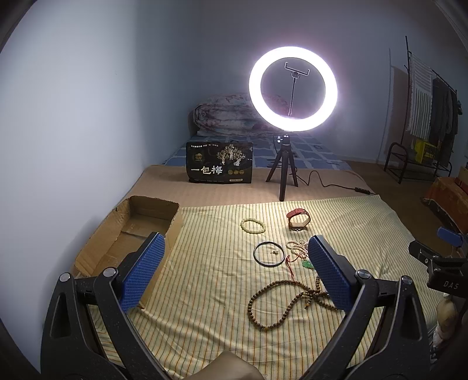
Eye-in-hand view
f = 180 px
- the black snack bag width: 14.4 centimeters.
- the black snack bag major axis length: 23.2 centimeters.
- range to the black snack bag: 62.1 centimeters.
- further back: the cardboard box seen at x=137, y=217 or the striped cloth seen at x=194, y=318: The cardboard box.
